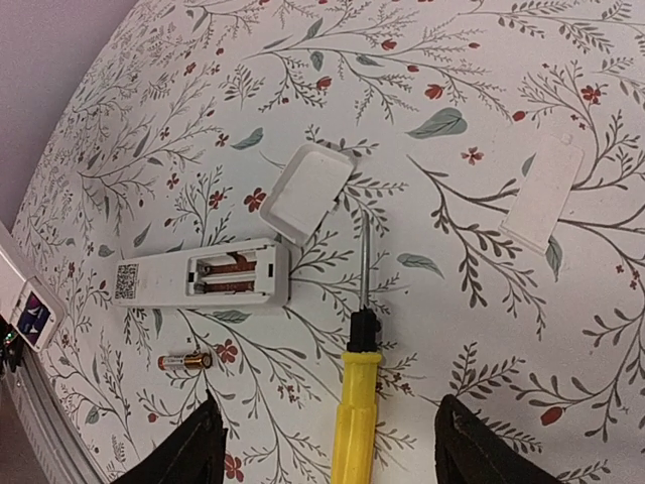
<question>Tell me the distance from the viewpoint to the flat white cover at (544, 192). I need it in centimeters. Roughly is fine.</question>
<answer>14 centimeters.</answer>
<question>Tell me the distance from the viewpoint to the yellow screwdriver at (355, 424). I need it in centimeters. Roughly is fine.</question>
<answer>14 centimeters.</answer>
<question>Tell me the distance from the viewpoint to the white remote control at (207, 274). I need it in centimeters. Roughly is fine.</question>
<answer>20 centimeters.</answer>
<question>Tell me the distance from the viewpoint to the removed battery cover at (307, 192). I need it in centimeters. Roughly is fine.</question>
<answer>20 centimeters.</answer>
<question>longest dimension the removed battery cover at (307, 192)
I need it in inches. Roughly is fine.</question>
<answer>2 inches.</answer>
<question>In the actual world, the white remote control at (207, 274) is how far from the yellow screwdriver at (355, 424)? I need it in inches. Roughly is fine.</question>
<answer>5 inches.</answer>
